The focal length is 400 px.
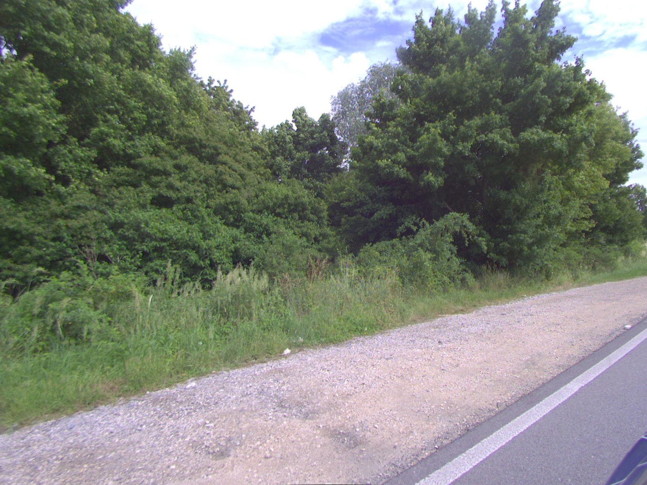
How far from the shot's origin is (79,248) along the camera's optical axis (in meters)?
8.80

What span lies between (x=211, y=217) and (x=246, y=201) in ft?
5.66

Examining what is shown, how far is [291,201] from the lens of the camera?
11248 millimetres

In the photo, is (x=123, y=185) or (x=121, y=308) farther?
(x=123, y=185)

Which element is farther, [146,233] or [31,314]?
[146,233]

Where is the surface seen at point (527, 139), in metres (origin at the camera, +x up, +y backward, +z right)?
(2.95, -11.75, 6.06)

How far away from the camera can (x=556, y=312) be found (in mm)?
8258

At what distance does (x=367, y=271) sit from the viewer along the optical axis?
10871 mm

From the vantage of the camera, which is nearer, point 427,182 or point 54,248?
point 54,248

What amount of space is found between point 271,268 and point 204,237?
5.86ft

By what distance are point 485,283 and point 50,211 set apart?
1219 centimetres

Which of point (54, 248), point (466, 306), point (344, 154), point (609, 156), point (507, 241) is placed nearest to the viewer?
point (54, 248)

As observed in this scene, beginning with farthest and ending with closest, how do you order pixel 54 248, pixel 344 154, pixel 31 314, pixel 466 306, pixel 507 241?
pixel 344 154
pixel 507 241
pixel 466 306
pixel 54 248
pixel 31 314

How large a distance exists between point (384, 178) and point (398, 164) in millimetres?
2596

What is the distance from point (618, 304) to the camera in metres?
9.12

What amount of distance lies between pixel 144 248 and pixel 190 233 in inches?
38.3

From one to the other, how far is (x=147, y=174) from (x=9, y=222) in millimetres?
3135

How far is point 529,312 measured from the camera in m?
8.59

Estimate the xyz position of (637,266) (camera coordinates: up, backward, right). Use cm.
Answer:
(-104, -1782, 1415)

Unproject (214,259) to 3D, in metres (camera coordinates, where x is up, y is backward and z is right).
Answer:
(-0.37, -9.00, -2.42)

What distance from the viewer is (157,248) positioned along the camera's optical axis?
9.07 m

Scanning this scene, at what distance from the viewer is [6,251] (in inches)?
352

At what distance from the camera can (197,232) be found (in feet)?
29.9
